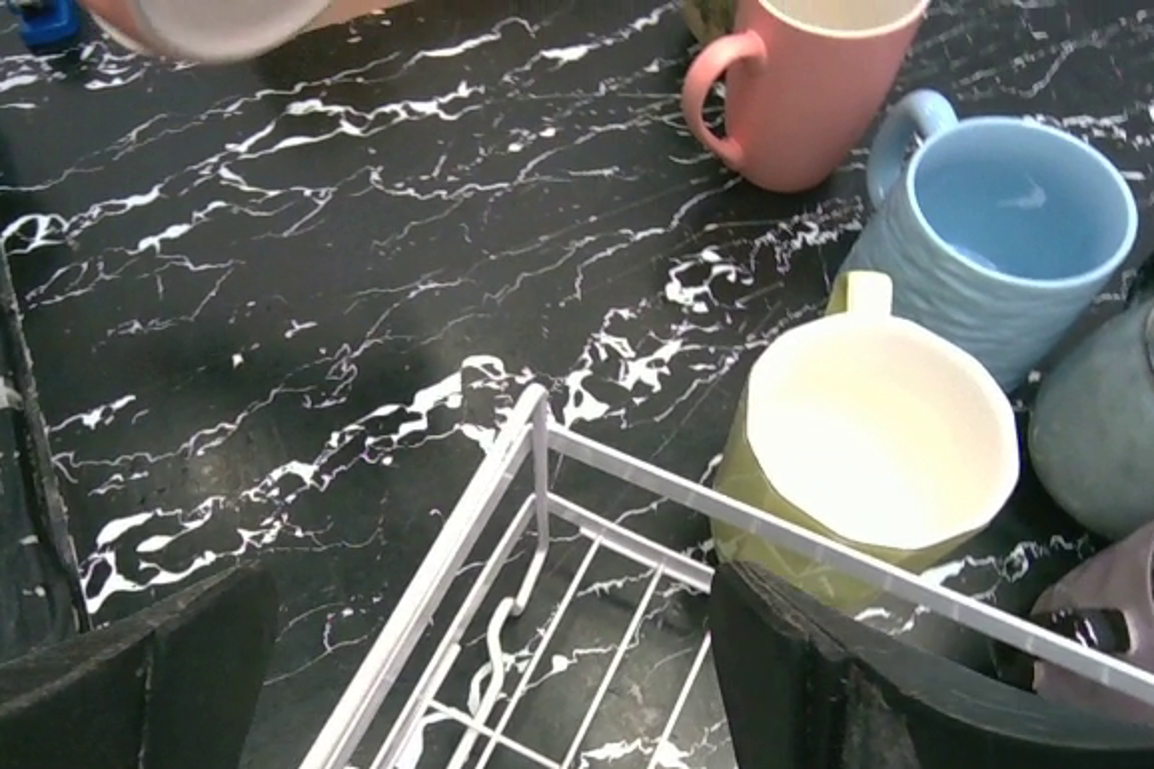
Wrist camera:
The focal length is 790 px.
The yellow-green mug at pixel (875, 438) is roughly 8 centimeters across.
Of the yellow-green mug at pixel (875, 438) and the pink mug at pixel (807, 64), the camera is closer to the yellow-green mug.
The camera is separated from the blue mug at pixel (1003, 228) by 35 centimeters.
